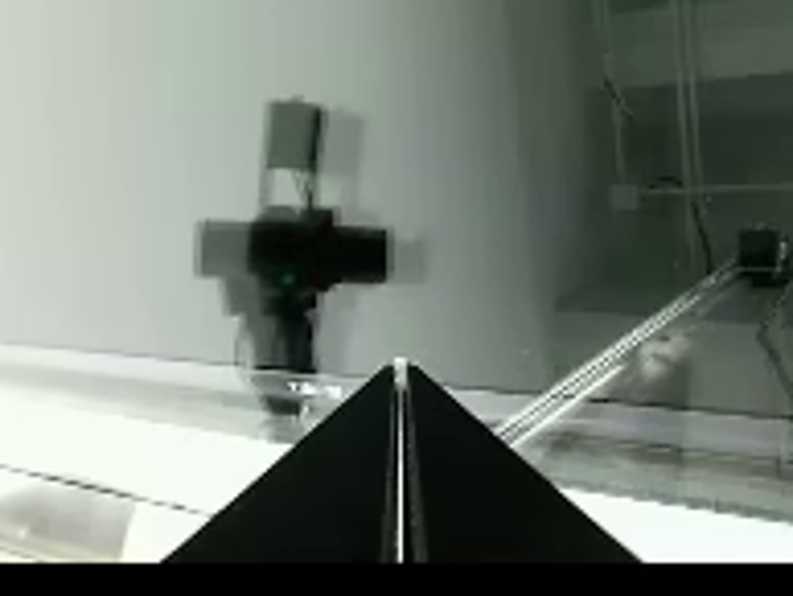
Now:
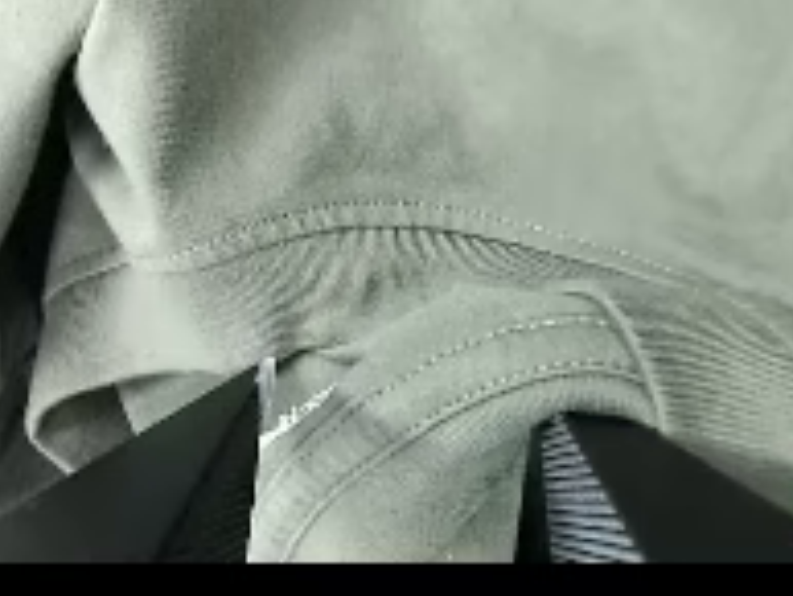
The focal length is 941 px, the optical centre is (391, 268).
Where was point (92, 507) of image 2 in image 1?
on the gripper
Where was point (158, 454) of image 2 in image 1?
on the gripper
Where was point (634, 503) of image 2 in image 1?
on the gripper
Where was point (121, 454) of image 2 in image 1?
on the gripper
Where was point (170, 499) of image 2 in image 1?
on the gripper
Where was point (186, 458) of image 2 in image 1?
on the gripper
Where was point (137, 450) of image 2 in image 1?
on the gripper
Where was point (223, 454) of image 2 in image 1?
on the gripper
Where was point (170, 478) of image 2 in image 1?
on the gripper
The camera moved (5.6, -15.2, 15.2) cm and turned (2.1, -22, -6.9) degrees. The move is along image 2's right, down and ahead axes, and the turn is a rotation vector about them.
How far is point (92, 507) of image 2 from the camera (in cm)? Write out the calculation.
In image 1: it moves with the camera, so can't triangulate
Depth ≈ 13.5 cm
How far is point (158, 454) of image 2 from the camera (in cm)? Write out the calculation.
In image 1: it moves with the camera, so can't triangulate
Depth ≈ 15.3 cm
